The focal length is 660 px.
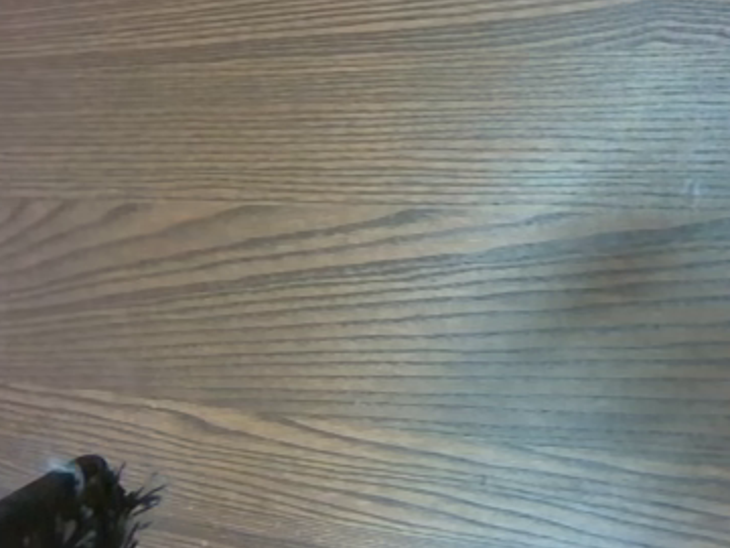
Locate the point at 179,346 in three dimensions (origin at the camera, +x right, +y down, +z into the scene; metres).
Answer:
(-0.108, 0.043, 0.413)

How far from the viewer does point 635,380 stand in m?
0.31

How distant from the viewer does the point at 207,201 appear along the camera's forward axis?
1.303 ft

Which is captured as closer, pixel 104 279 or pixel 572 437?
pixel 572 437

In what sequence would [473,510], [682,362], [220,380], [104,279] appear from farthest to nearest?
[104,279]
[220,380]
[473,510]
[682,362]

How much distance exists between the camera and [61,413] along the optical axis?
0.46 meters

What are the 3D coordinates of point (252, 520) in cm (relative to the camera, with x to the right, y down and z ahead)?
(-6.4, 14.4, 40.3)

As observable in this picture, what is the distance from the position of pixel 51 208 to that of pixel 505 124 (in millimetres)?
295

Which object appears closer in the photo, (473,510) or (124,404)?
(473,510)

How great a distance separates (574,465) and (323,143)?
0.705ft

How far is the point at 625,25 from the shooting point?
29.4cm

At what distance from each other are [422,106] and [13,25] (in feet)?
0.93

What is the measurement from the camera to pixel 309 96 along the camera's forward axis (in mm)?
365

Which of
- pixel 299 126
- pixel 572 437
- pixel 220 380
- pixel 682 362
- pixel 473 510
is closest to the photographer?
pixel 682 362

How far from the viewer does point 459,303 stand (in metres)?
0.34

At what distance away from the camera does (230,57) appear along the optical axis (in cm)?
38.3

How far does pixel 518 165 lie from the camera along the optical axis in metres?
0.32

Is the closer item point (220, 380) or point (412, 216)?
point (412, 216)

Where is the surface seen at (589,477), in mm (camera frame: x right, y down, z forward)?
(112, 102, 320)

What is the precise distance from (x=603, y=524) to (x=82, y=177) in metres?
0.36

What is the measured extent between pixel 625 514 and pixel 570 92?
0.688 ft

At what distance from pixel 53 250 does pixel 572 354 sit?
330mm

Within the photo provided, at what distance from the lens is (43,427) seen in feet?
1.52
